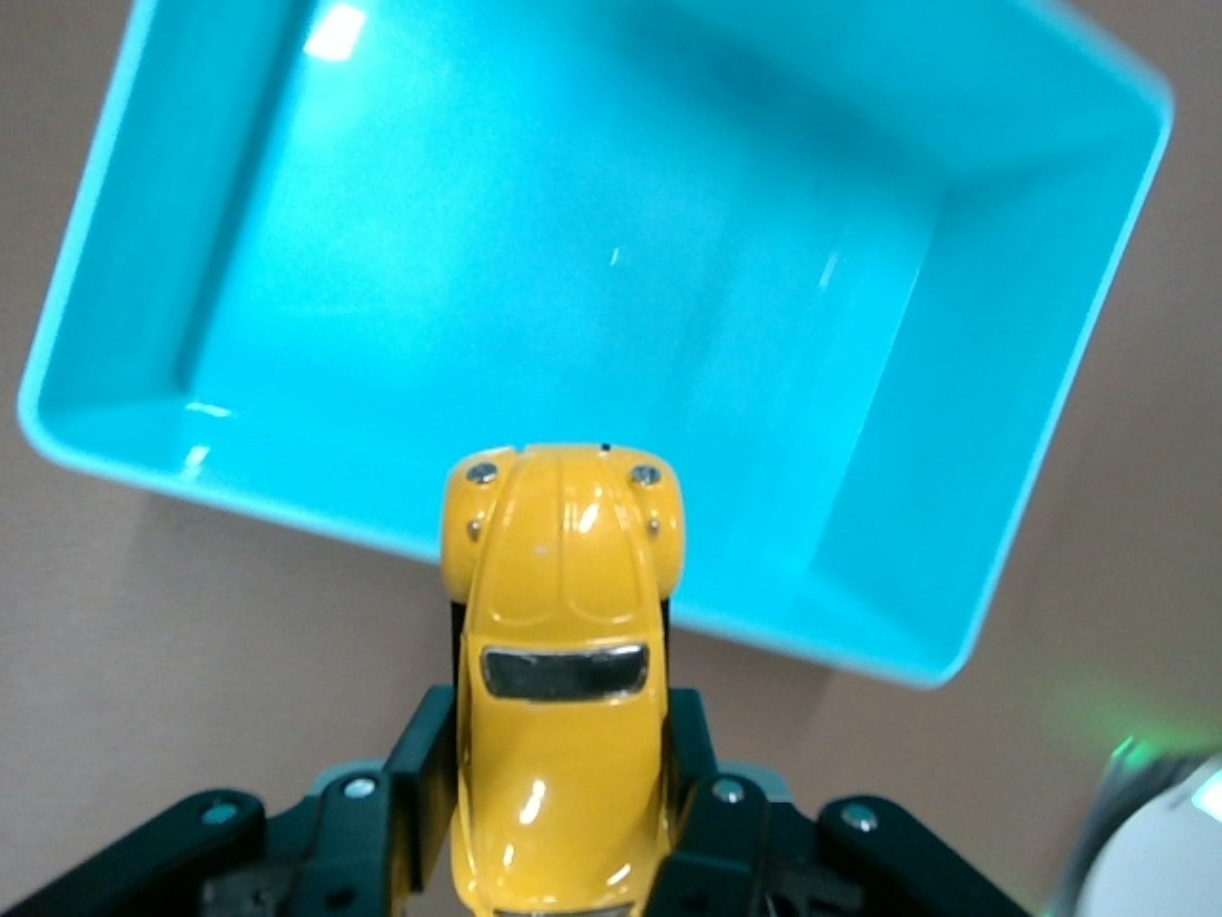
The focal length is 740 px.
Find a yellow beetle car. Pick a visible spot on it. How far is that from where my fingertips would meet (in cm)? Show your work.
Where the fingertips would meet: at (566, 730), depth ≈ 16.4 cm
Yellow beetle car: at (564, 669), depth ≈ 12.9 cm
Forward = object depth − fingertip depth = 12.9 − 16.4 = -3.5 cm
Right of the fingertips ≈ 0.2 cm
Down from the fingertips ≈ -2.4 cm
Total distance = √(forward² + right² + down²) = √((-3.5)² + 0.2² + (-2.4)²) = 4.2 cm
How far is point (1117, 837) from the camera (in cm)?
48.2
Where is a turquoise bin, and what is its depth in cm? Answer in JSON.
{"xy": [289, 505], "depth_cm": 21.0}
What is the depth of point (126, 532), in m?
0.283
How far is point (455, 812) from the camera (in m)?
0.143
